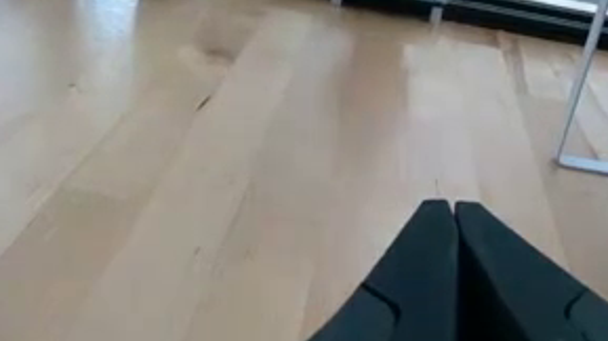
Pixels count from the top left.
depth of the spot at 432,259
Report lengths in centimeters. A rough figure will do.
8cm.
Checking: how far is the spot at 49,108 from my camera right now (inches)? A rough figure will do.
18in.
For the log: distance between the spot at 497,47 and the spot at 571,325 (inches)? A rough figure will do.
Close to 25in.
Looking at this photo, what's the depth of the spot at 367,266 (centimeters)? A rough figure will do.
Maybe 35cm.
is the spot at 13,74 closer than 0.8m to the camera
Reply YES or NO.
YES
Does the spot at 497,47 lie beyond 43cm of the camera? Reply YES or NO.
YES
